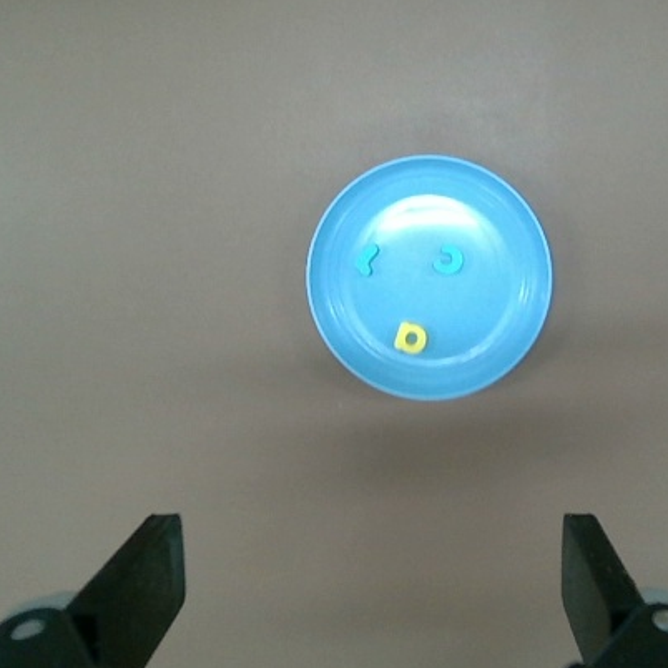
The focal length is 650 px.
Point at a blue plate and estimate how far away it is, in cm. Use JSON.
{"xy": [431, 256], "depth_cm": 53.5}
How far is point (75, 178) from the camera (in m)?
0.551
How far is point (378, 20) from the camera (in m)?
0.523
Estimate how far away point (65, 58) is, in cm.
54.1
